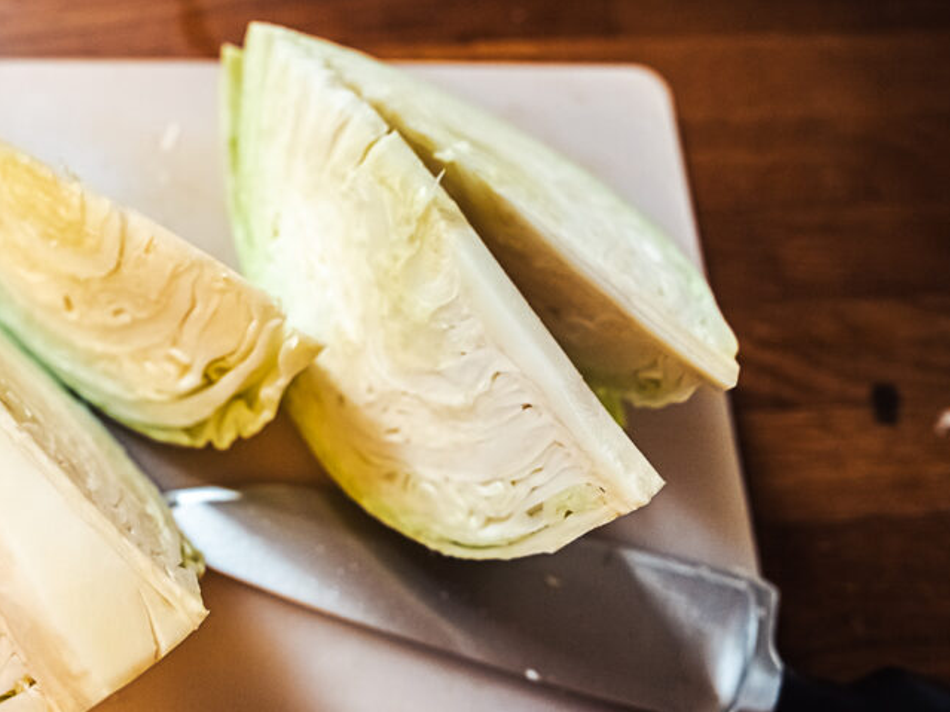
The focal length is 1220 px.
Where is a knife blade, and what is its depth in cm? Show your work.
Location: (510, 604)
Opposite edges: (177, 518), (779, 668)
Size in pixels = √((779 − 177)² + (668 − 518)²) = 620 px
True size ≈ 19.5 cm
Depth = focal length × true size / size in pixels = 1220 × 19.5 / 620 = 38.4 cm
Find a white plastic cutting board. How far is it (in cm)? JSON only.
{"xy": [246, 629], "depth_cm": 38.9}
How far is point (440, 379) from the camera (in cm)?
35.9
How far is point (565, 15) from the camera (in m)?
0.51
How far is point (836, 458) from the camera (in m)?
0.43
